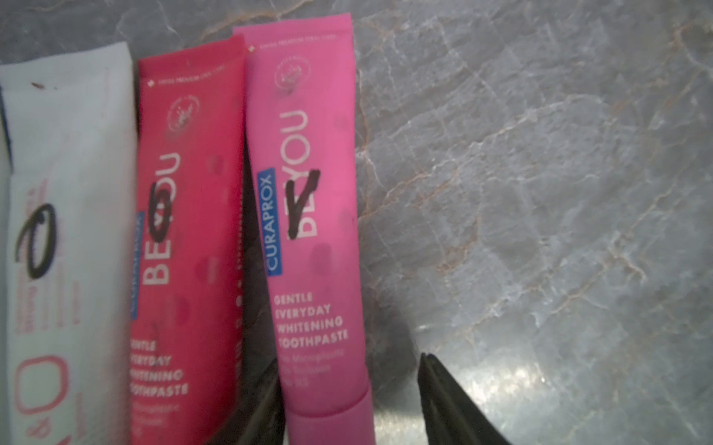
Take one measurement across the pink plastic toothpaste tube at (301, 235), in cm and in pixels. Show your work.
Real size ~ 3.1 cm
Edges: (261, 240), (357, 229)
Apparent size = sqrt((357 - 261)**2 + (240 - 229)**2) = 97 px
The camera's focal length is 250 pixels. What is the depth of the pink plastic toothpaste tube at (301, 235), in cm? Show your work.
Depth = focal length * real size / apparent size = 250 * 3.1 / 97 = 8.0 cm
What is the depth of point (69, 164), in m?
0.085
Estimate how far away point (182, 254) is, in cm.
8.0
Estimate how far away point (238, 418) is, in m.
0.064
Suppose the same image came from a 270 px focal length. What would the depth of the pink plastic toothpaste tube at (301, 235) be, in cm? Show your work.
Depth = focal length * real size / apparent size = 270 * 3.1 / 97 = 8.6 cm
